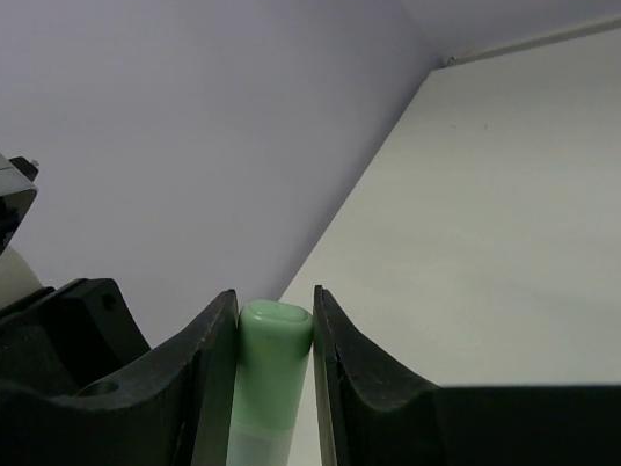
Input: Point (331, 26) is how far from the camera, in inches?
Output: 26.5 inches
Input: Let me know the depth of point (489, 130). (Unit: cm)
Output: 56.8 centimeters
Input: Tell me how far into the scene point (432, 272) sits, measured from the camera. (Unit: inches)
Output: 19.3 inches
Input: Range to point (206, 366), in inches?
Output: 3.6 inches
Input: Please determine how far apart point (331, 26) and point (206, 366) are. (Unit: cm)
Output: 67.1 centimeters
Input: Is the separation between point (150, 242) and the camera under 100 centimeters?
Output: yes
